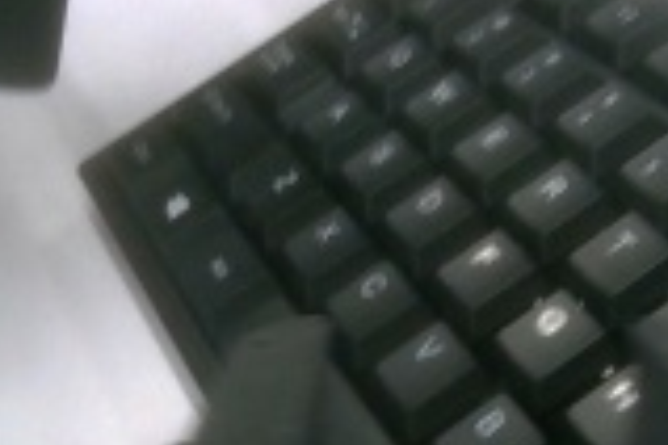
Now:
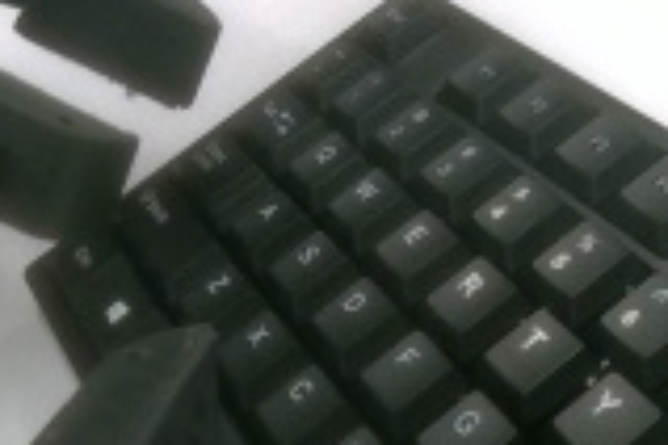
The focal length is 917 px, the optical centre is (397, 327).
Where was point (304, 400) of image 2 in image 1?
[376, 296]
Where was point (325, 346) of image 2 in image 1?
[399, 244]
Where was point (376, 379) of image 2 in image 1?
[452, 278]
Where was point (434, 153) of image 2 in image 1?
[516, 58]
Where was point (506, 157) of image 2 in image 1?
[592, 65]
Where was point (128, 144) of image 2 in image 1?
moved
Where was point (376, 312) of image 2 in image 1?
[453, 213]
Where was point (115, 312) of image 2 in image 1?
[175, 207]
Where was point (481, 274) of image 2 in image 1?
[565, 178]
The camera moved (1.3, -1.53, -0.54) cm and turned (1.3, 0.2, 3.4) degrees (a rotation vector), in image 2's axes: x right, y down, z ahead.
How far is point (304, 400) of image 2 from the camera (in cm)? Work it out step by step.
Match in image 1: (376, 296)
Lens distortion: small
Corrected for the turn = (376, 296) rotated by (-1.3, -0.2, -3.4) degrees = (372, 318)
Shift in y = 318 - 400 = -82 px
Pixels from centre = 318 - 327 = -9 px
Depth = (focal length * move down - pixels from centre * move ahead) / shift = (917 * (-1.53) - (-9) * (-0.54)) / (-82) = (-1403.01 - 4.86) / (-82) = -1407.87 / (-82) = 17.2 cm
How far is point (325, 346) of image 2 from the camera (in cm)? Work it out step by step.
Match in image 1: (399, 244)
Lens distortion: small
Corrected for the turn = (399, 244) rotated by (-1.3, -0.2, -3.4) degrees = (391, 265)
Shift in y = 265 - 346 = -81 px
Pixels from centre = 265 - 327 = -62 px
Depth = (focal length * move down - pixels from centre * move ahead) / shift = (917 * (-1.53) - (-62) * (-0.54)) / (-81) = (-1403.01 - 33.48) / (-81) = -1436.49 / (-81) = 17.7 cm
